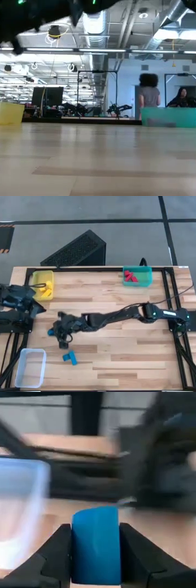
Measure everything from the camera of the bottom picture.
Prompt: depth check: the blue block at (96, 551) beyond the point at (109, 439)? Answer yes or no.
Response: No.

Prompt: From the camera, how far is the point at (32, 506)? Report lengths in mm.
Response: 241

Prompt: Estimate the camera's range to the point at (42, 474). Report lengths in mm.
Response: 267

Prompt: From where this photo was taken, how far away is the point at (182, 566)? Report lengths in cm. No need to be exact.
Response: 7

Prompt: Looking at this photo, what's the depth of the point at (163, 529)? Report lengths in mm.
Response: 288

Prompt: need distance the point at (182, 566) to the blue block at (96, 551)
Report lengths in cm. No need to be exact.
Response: 3

